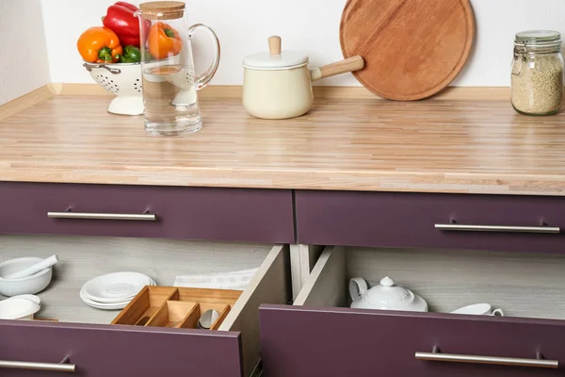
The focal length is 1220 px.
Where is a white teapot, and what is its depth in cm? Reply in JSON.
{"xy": [384, 296], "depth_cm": 257.3}
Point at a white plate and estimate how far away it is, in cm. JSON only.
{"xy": [115, 286], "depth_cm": 276.3}
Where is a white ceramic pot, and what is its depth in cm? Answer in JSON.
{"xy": [284, 81], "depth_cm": 268.4}
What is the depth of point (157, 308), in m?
2.619
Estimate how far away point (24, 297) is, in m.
2.711
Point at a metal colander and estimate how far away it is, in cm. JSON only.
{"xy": [125, 83], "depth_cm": 281.2}
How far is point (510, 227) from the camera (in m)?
2.370
